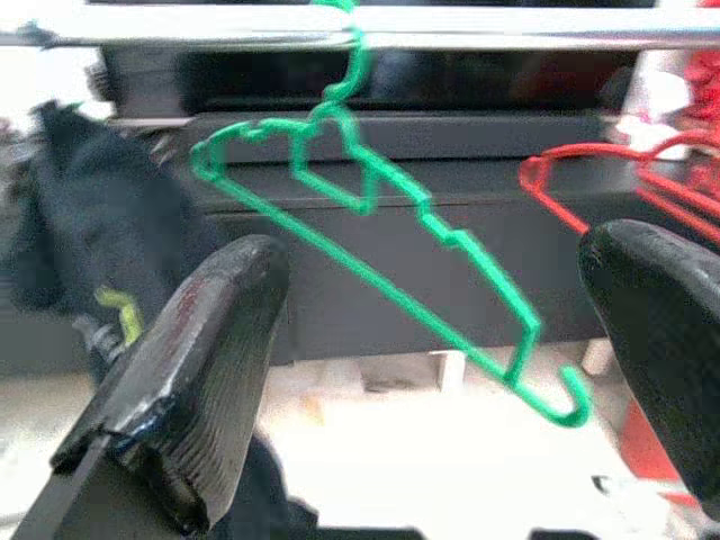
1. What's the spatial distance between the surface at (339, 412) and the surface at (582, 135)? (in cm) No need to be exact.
approx. 76 centimetres
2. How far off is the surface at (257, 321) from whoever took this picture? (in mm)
approx. 79 millimetres
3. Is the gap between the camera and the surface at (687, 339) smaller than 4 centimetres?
no
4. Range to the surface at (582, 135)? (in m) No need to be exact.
approx. 0.83 metres
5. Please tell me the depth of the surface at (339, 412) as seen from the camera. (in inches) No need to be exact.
approx. 41 inches
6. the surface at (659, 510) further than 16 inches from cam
yes
